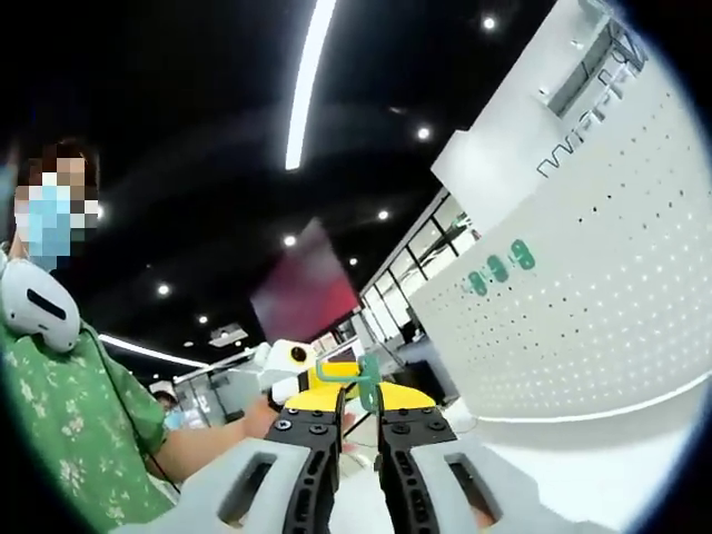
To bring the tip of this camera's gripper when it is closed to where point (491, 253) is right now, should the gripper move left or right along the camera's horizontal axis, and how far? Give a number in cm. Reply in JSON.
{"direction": "right", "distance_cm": 18.9}

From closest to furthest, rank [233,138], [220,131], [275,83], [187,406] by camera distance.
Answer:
1. [275,83]
2. [220,131]
3. [233,138]
4. [187,406]

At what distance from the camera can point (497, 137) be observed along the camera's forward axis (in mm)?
1995

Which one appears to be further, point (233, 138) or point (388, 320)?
point (388, 320)

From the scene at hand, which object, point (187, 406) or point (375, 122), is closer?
point (375, 122)

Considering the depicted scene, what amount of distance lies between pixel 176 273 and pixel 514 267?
3684 mm

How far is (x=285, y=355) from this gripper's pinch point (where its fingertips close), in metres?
0.176

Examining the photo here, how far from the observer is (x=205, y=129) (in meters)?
1.439

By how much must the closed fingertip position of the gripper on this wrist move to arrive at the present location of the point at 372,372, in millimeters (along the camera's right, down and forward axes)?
(-3, 12, 26)

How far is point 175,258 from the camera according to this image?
2.434 meters

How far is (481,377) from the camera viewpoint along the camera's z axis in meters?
0.416

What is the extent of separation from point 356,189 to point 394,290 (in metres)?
3.029

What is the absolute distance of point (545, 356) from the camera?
268mm

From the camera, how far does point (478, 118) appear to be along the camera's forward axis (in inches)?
82.24

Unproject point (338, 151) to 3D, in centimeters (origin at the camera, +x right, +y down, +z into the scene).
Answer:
(-24.2, -144.7, 247.9)

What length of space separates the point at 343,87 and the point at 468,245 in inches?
118.08

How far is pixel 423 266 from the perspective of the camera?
469.4cm

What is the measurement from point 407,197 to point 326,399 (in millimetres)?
4071

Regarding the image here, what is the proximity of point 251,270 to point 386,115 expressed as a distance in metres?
2.988

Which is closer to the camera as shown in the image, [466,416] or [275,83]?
[466,416]

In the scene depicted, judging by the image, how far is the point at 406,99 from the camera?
211.6 cm

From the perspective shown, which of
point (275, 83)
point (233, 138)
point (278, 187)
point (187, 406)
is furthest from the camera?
point (187, 406)

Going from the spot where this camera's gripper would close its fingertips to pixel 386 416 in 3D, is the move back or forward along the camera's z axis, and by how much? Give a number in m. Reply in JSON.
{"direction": "back", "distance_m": 0.053}

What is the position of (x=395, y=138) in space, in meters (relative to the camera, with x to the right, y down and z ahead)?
(0.460, -1.755, 2.628)

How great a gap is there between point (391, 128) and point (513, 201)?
5.502 feet

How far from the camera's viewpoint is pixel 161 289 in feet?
8.763

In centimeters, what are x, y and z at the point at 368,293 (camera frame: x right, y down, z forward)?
(25.4, 48.2, 644.1)
